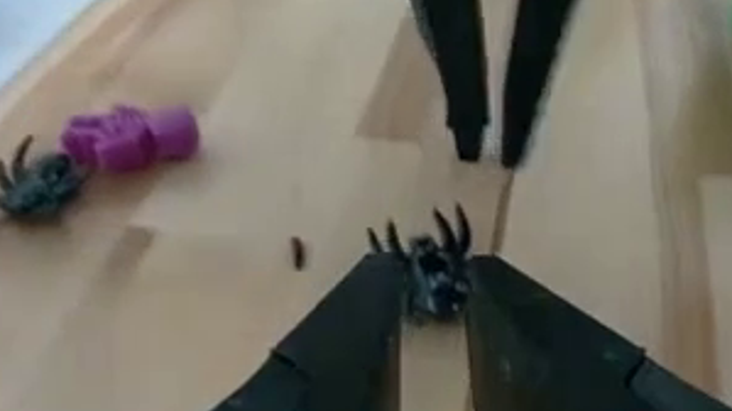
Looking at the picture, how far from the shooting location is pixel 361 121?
8.46 inches

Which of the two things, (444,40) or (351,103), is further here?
(351,103)

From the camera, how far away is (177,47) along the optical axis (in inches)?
9.83

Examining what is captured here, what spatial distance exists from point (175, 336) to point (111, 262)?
0.028m

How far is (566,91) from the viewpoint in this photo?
221 millimetres

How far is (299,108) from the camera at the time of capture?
0.727ft

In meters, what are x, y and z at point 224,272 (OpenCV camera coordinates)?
(-0.031, 0.015, 0.175)

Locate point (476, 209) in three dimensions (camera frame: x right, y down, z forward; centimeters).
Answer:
(2.6, 0.1, 18.7)

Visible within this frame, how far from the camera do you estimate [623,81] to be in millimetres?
223

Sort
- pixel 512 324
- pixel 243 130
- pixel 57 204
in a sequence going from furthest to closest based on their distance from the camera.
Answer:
1. pixel 243 130
2. pixel 57 204
3. pixel 512 324

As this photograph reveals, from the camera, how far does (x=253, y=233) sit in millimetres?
185

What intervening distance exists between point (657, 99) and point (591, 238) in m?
0.061

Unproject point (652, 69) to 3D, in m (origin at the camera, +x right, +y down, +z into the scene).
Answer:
(0.082, -0.039, 0.227)

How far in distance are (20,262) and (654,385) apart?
151 millimetres

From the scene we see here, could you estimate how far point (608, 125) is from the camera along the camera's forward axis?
209 mm

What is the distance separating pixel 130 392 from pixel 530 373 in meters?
0.099

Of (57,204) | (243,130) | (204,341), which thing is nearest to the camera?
(204,341)

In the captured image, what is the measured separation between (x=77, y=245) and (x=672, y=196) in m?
0.139

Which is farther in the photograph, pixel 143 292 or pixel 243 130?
pixel 243 130

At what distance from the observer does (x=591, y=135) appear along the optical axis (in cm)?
20.5

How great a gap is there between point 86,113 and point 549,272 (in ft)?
0.448

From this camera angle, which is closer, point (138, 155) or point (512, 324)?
point (512, 324)

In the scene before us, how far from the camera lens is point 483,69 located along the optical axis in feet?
0.450
